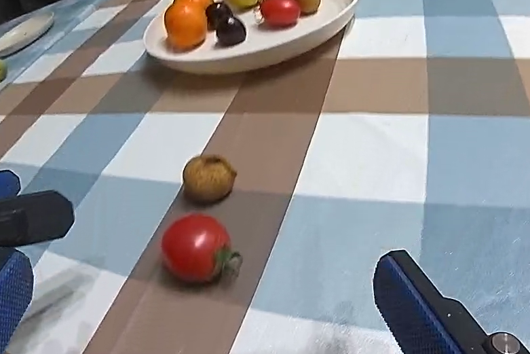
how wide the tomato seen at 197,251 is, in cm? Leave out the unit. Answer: 3.2
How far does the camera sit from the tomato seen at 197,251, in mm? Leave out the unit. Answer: 175
